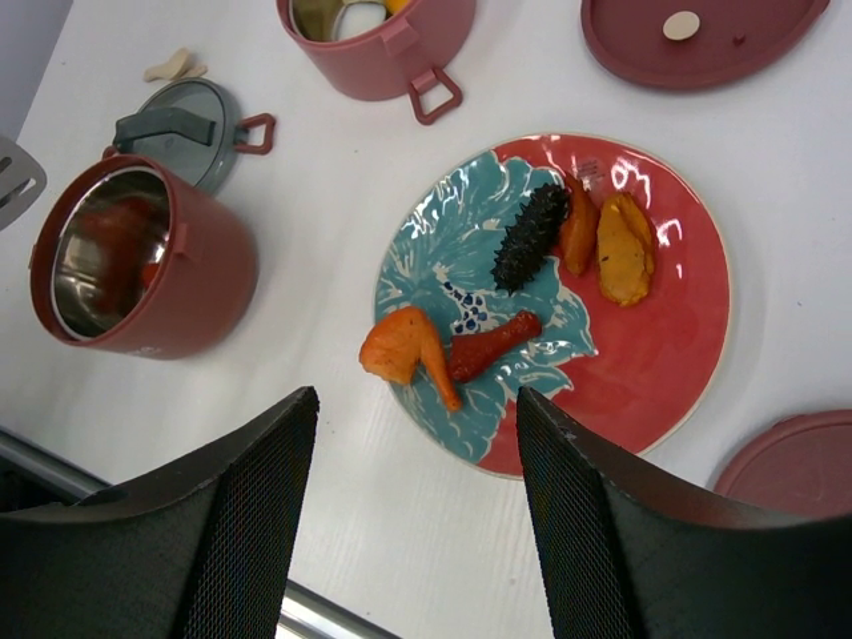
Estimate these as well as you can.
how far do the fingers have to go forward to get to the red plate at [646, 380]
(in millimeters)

81

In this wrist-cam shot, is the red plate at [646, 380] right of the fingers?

Yes.

